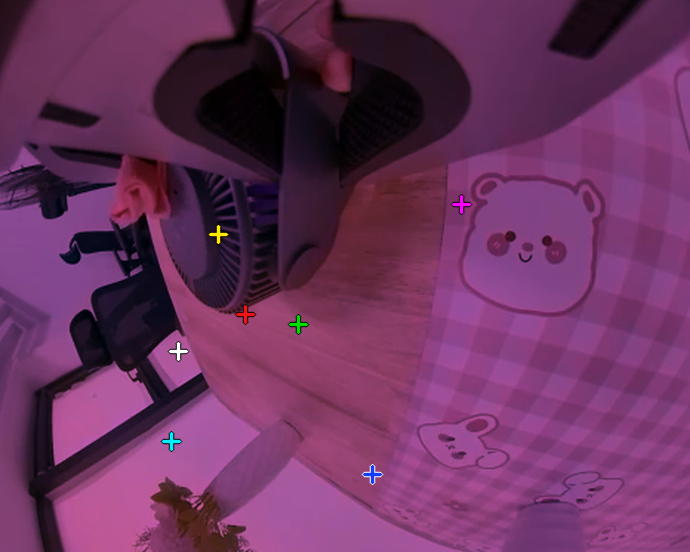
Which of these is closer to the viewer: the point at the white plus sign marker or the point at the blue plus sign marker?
point at the blue plus sign marker
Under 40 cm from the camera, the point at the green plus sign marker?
yes
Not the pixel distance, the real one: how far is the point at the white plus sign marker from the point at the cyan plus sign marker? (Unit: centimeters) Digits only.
68.4
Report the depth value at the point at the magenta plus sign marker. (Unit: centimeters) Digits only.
12.2
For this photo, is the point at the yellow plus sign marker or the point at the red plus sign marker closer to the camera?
point at the yellow plus sign marker
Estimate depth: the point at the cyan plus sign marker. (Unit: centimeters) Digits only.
69.5
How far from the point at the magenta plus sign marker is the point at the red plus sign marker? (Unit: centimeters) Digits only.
28.2
